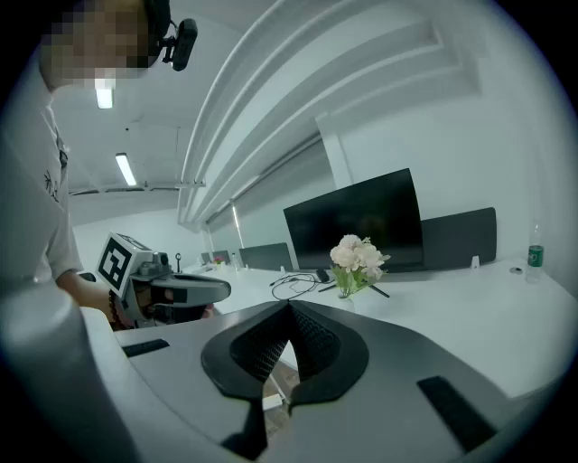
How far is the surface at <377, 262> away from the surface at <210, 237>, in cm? 344.8
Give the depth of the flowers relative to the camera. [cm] 29.4
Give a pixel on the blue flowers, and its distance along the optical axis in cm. not in frame
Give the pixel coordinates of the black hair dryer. not in frame
